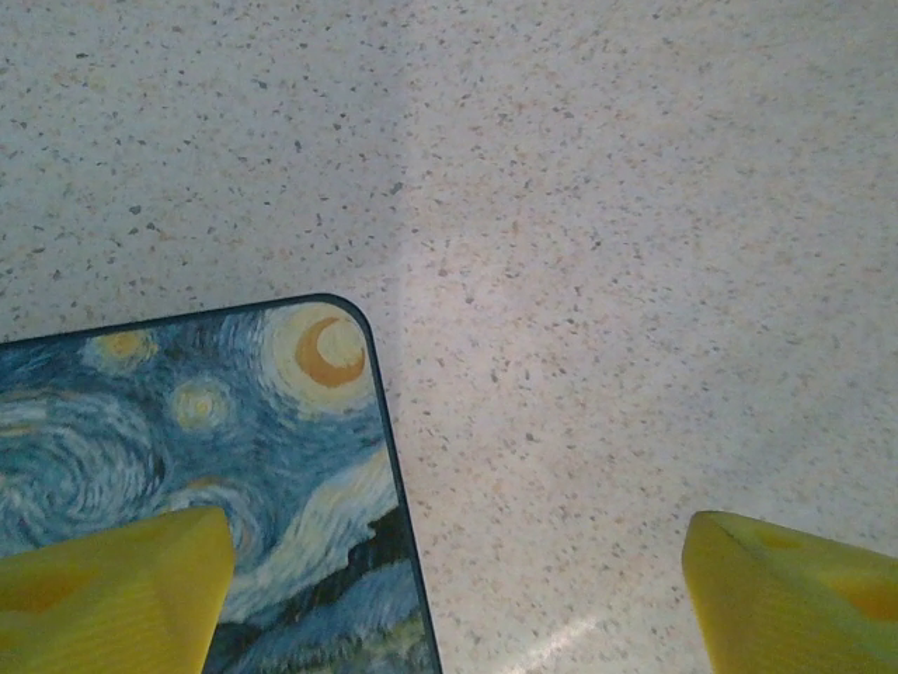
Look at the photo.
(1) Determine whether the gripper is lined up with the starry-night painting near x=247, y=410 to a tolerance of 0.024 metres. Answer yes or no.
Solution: no
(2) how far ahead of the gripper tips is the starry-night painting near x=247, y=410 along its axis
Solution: Close to 5.5 centimetres.
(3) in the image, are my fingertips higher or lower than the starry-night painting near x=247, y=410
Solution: The fingertips are lower in the image.
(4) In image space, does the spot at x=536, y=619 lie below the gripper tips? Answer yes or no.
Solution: Yes.
